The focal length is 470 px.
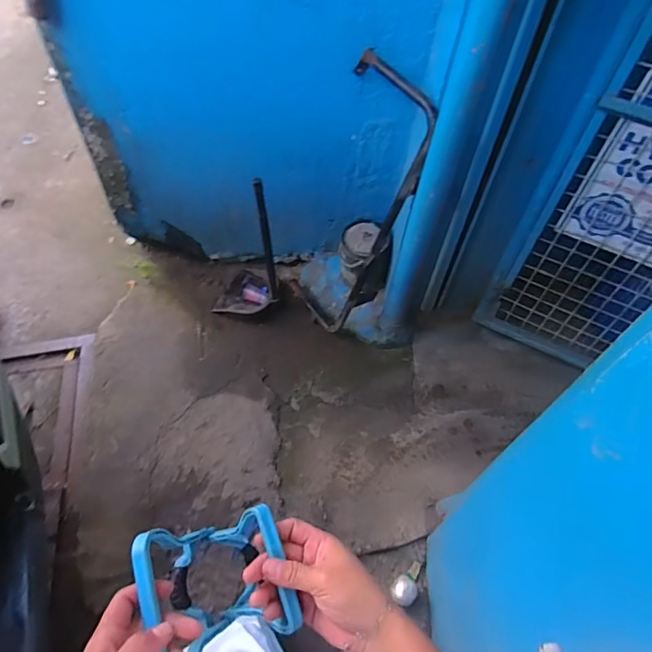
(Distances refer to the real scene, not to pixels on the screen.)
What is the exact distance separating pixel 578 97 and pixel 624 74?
0.091 metres

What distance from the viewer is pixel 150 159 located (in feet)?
5.116

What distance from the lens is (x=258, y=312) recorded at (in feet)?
5.905

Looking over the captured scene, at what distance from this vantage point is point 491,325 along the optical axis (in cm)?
167.4

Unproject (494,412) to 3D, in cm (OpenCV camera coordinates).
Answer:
(55.5, 28.4, 154.5)

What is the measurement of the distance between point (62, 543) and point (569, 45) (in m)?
1.760

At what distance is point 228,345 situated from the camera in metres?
1.732

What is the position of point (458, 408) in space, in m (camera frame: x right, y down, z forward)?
(0.440, 0.273, 1.562)

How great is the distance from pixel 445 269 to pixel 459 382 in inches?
16.02

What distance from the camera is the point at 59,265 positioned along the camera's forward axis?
1976 millimetres

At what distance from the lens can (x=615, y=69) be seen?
38.73 inches

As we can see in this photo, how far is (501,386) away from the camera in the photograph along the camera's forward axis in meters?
1.607

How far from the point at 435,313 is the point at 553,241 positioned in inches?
19.64

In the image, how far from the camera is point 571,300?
4.752ft

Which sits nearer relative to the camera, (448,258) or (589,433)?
(589,433)

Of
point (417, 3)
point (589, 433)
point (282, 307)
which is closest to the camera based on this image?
point (589, 433)

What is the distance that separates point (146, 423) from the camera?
1.523 metres

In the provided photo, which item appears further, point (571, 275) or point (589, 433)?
point (571, 275)

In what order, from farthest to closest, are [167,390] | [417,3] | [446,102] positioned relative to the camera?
[167,390] > [417,3] > [446,102]

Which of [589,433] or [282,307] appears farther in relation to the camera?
[282,307]

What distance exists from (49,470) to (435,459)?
117.5 centimetres

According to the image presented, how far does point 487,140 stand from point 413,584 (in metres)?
1.148

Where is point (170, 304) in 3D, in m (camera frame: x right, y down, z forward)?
(-0.605, -0.085, 1.833)
